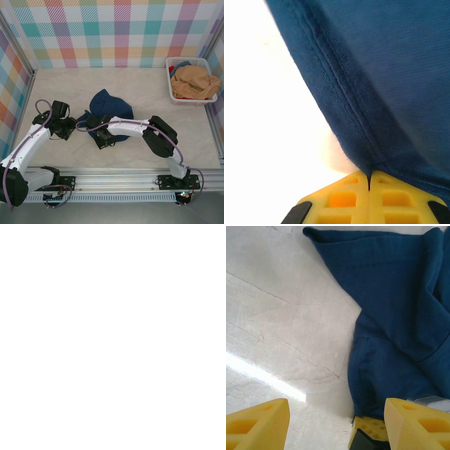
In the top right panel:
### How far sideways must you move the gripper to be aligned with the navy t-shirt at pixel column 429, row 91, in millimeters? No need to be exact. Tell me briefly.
Probably 23 millimeters to the right.

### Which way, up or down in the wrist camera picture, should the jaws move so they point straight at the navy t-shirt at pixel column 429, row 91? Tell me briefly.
In the picture, up.

